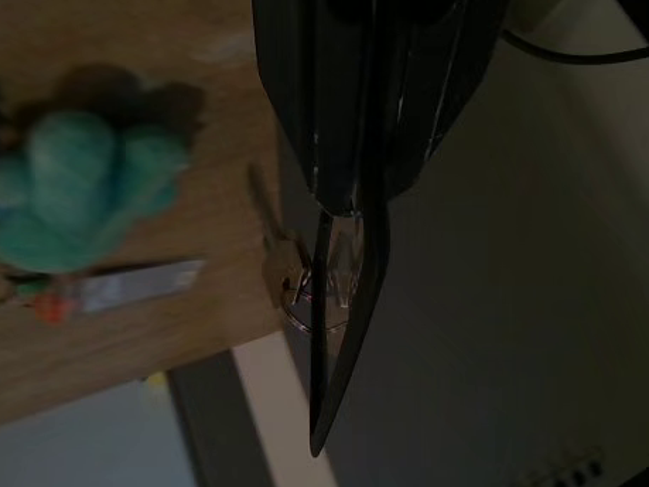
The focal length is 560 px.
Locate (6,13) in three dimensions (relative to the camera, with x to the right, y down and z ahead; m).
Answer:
(-0.104, -0.075, 0.181)

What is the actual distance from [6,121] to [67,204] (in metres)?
0.04

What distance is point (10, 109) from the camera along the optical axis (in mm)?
215

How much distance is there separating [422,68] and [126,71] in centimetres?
18.1

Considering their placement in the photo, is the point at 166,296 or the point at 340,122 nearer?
the point at 340,122

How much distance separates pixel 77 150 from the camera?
0.21 m

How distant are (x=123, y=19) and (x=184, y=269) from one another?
224 millimetres

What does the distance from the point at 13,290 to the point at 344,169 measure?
32.8cm

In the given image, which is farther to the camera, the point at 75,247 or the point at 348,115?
the point at 75,247

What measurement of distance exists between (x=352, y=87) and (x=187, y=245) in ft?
1.02

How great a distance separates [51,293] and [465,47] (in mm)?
348

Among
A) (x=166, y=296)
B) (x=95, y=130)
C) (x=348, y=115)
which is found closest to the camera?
(x=348, y=115)

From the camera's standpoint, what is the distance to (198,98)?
25.2cm

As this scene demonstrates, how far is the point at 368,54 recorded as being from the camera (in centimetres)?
7.2

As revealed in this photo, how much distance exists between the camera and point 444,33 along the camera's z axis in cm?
7.1

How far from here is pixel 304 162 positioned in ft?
0.28

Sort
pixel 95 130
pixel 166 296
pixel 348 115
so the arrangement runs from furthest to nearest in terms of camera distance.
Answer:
pixel 166 296 > pixel 95 130 > pixel 348 115

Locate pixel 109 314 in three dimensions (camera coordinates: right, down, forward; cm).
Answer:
(-16.9, 5.6, 43.0)

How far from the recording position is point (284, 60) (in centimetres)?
7.4

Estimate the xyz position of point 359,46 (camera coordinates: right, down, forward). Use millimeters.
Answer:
(4, -24, 71)

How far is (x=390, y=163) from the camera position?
0.278 feet

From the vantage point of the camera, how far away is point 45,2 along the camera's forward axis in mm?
184

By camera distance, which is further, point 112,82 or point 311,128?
point 112,82
